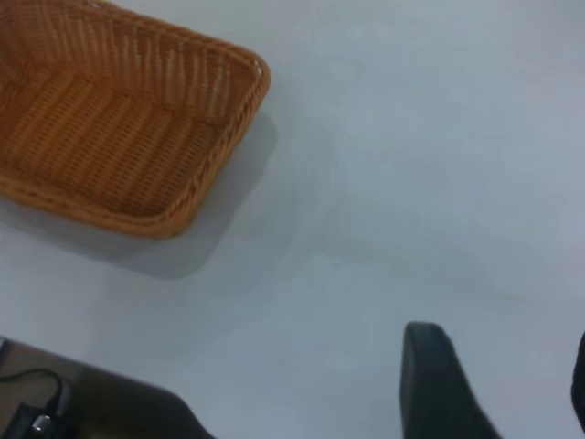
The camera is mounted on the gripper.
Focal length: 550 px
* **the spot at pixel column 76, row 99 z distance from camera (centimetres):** 55
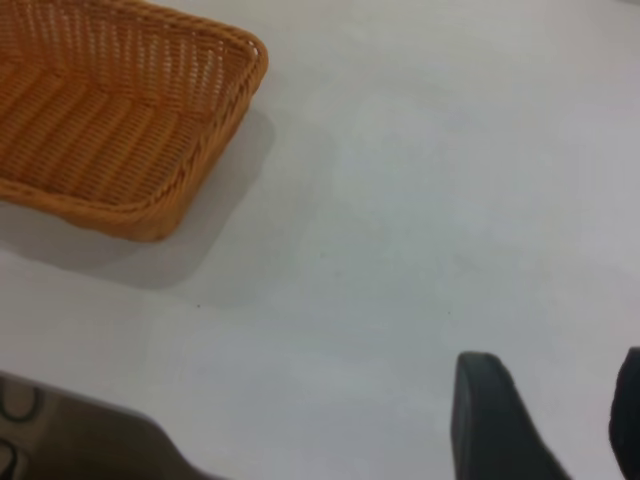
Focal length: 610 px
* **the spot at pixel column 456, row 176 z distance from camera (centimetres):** 52
